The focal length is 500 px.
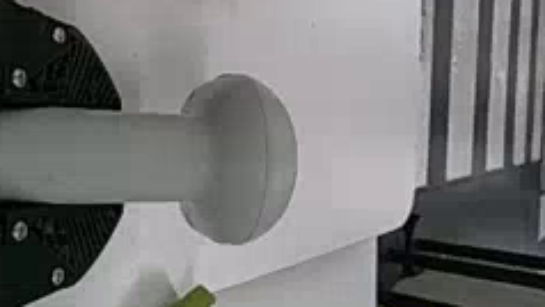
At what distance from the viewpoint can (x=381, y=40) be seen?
464 mm

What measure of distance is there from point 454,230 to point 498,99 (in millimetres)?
1335

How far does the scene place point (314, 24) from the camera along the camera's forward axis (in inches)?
14.86

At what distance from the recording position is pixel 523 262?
7.640 feet

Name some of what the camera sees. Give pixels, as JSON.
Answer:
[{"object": "pale scanner", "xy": [239, 161]}]

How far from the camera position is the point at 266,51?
33.3cm

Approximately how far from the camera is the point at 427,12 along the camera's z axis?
8.587 feet

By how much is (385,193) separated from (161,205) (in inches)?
11.14

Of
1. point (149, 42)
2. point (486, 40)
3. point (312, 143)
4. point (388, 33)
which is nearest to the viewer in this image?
point (149, 42)

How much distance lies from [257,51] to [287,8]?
1.83 inches

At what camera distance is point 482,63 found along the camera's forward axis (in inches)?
137.50

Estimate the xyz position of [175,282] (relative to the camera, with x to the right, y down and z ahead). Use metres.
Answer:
(-0.055, 0.073, 0.282)

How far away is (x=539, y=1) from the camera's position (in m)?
5.078

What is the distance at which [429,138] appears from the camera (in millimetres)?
2745

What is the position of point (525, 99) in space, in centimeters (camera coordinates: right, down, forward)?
(246.0, -52.4, 479.6)

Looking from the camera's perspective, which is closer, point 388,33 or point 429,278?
point 388,33

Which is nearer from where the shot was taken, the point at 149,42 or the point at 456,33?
the point at 149,42

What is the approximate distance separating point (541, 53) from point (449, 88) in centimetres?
316.0
